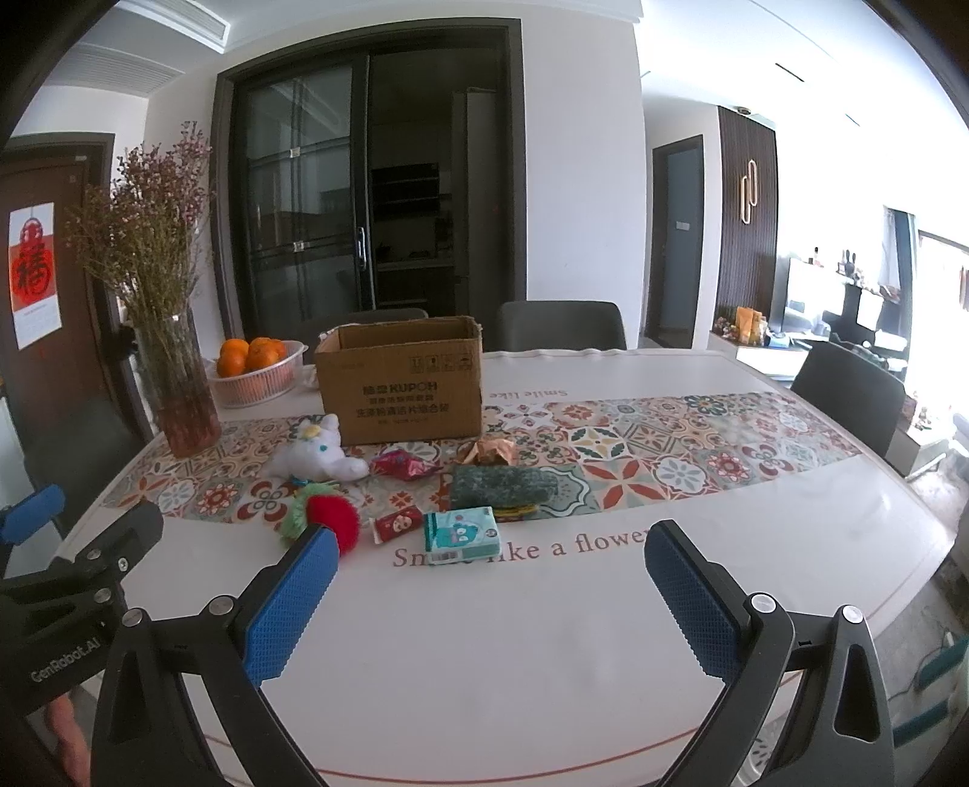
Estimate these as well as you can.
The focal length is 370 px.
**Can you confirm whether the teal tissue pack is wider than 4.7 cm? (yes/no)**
yes

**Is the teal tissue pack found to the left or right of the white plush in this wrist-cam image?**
right

